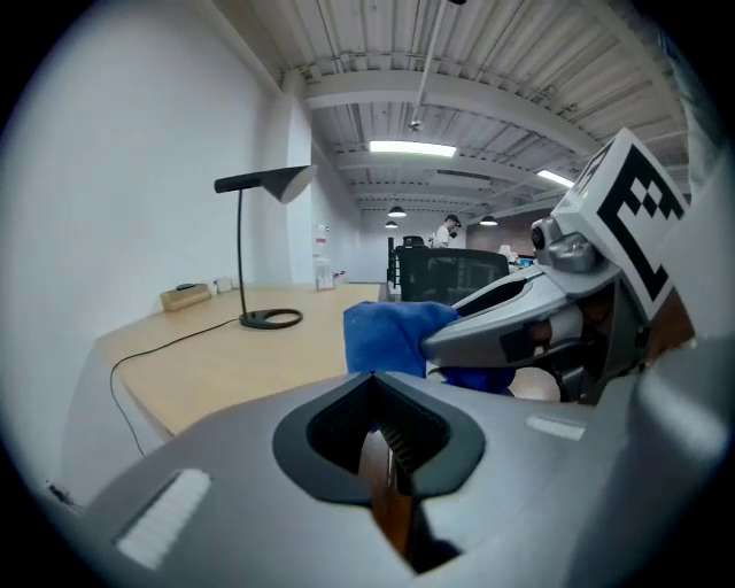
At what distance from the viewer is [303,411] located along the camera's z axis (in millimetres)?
62

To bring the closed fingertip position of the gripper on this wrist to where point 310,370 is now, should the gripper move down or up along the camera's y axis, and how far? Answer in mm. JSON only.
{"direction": "down", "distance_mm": 101}

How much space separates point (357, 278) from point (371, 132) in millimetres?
3481

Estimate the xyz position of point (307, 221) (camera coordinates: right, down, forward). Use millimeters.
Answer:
(-649, -731, 1695)

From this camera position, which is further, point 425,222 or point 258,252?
point 425,222

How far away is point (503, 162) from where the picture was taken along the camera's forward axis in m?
2.682

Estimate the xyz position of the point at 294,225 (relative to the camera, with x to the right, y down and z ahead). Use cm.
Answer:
(-67.3, -58.8, 144.6)

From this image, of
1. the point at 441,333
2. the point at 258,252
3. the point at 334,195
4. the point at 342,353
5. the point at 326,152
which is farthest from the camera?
the point at 334,195

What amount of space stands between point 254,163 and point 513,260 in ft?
13.052

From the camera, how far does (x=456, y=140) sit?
7.646 feet

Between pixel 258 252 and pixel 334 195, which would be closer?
pixel 258 252

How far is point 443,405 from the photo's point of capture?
0.064 metres

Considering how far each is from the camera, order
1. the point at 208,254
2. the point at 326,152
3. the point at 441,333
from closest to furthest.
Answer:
the point at 441,333, the point at 208,254, the point at 326,152

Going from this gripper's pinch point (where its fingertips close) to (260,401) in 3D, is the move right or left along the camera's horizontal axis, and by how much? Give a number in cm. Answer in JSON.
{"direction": "left", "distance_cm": 6.0}

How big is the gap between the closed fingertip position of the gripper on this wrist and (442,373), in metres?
0.047

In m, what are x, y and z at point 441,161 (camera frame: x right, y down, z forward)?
(1.475, -2.637, 2.905)

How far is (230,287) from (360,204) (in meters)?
4.406

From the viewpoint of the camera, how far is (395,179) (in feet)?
13.503

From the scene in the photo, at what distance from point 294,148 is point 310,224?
0.780m

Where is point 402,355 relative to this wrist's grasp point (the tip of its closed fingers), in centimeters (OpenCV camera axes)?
(1.7, -0.4, 1.6)

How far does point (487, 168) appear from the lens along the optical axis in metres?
2.861

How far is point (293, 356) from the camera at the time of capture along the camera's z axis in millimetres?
349

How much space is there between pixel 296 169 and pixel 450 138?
3.406m

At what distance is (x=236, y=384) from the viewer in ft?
0.807

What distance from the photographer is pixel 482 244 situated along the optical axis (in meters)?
4.656

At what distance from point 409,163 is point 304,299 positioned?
357.2 centimetres

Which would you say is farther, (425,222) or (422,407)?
(425,222)
